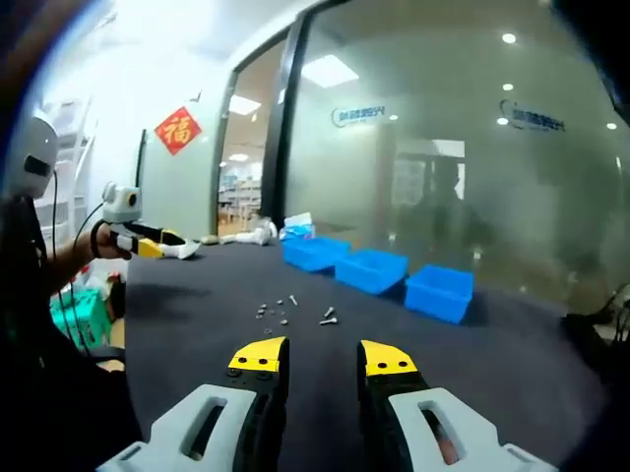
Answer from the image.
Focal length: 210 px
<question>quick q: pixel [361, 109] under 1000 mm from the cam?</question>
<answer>Yes.</answer>
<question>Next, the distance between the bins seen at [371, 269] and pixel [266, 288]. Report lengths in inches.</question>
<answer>8.1 in.</answer>
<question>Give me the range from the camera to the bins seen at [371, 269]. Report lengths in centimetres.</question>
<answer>39.2 cm.</answer>
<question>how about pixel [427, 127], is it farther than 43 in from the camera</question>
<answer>No.</answer>
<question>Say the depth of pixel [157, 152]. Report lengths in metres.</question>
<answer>1.166 m.</answer>
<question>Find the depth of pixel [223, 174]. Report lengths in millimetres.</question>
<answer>1612 mm.</answer>
